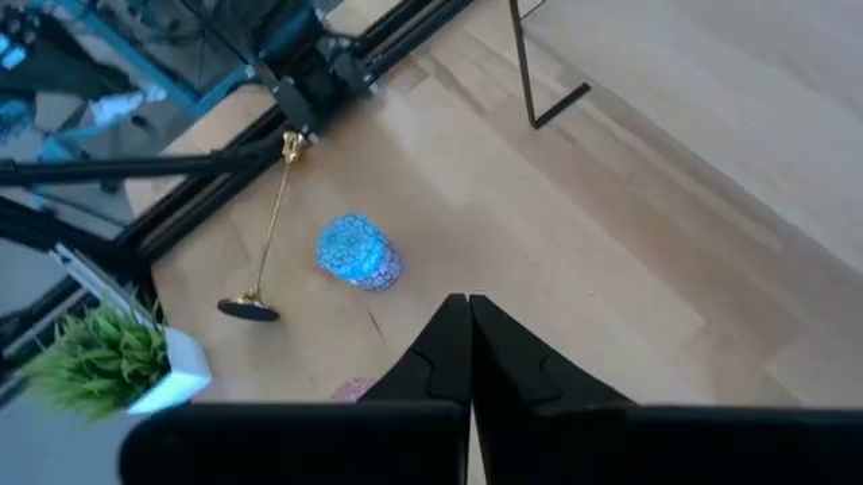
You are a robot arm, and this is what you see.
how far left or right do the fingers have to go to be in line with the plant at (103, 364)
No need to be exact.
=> 0.31 m left, more or less.
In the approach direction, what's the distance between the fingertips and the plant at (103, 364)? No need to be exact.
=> 0.23 m or so.
